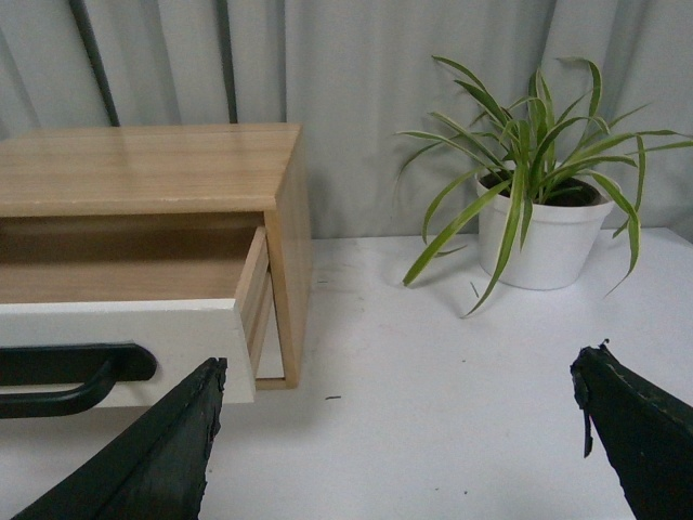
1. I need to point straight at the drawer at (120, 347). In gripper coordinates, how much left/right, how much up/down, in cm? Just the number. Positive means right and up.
[-13.5, -9.0]
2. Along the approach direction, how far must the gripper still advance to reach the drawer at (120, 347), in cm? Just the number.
10.8
